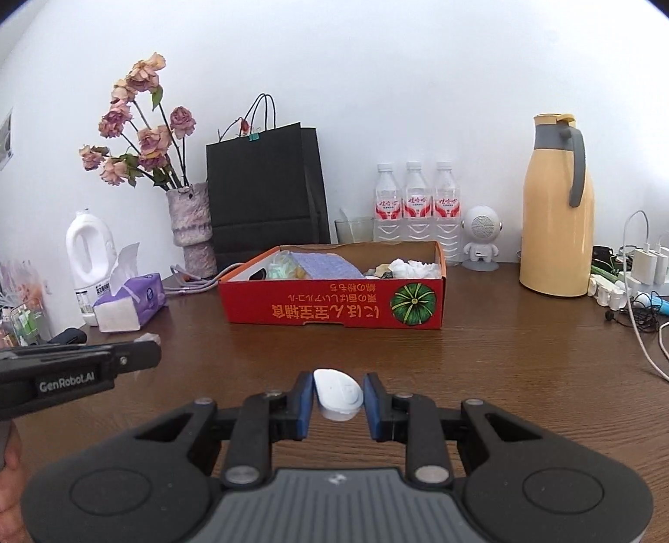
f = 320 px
- Please tell me whether the red box at column 333, row 306 or the worktop at column 511, row 360 is farther from the camera. Reply in plain English.
- Looking at the red box at column 333, row 306 and the worktop at column 511, row 360, the one further back is the red box.
- At what distance from the camera does point column 167, row 320 appear? Reply in plain English.
- The range from the camera to point column 167, row 320 is 52.3 centimeters.
- What depth does the camera see point column 250, row 56 at? Reply in plain English.
- The estimated depth of point column 250, row 56 from the camera is 67.2 centimeters.
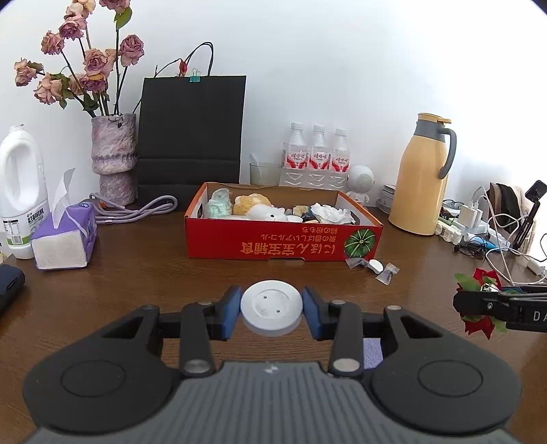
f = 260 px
- Please tell me whether point column 103, row 288 or the black paper bag at column 191, row 137 is farther from the camera. Reply in plain English.
- Looking at point column 103, row 288 and the black paper bag at column 191, row 137, the one further back is the black paper bag at column 191, row 137.
- At what distance from the camera does the red cardboard box at column 280, row 244 appear? Reply in plain English.
- The range from the camera to the red cardboard box at column 280, row 244 is 39.9 centimeters.
- What depth does the camera see the yellow thermos at column 421, row 178 at? Reply in plain English.
- The estimated depth of the yellow thermos at column 421, row 178 from the camera is 54.0 centimeters.
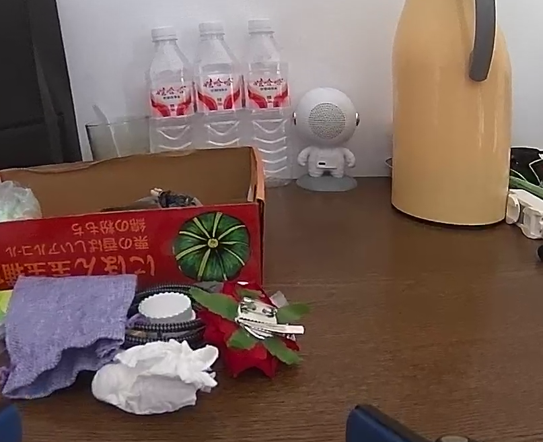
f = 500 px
- Please tell me whether point column 113, row 203 or the yellow jug at column 447, row 127 is farther from the camera. Reply in plain English.
- Looking at point column 113, row 203 and the yellow jug at column 447, row 127, the one further back is point column 113, row 203.
- At what distance from the camera does point column 24, row 340 appear? Reply in plain English.
- The range from the camera to point column 24, row 340 is 27.5 centimeters.
- What depth does the camera see point column 410, row 87 at? Reply in plain English.
- The estimated depth of point column 410, row 87 from the camera is 50.9 centimeters.
